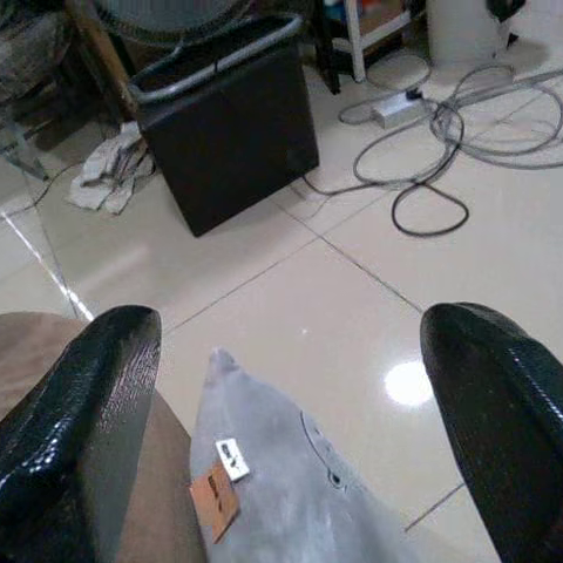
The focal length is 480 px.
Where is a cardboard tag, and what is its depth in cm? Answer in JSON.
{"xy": [215, 497], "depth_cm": 32.0}
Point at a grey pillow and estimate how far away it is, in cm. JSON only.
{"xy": [309, 510], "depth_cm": 30.0}
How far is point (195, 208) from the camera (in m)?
1.070
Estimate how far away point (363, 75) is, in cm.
138.6
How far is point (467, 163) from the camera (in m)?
1.018
